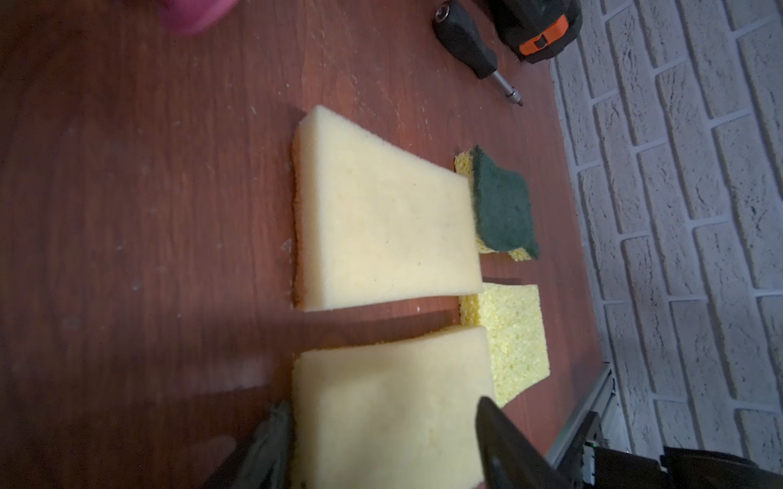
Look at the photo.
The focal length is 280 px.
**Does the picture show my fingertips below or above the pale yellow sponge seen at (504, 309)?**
Below

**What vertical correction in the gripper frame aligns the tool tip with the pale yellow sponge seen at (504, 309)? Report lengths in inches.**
1.5 inches down

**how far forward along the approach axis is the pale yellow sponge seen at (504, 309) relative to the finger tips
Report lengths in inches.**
3.9 inches

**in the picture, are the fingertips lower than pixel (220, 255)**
Yes

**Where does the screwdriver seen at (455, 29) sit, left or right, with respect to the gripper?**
Right

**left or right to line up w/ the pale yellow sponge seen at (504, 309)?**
Right

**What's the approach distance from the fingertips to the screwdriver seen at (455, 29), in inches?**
8.2 inches

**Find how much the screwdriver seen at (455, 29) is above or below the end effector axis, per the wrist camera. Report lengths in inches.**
5.4 inches up

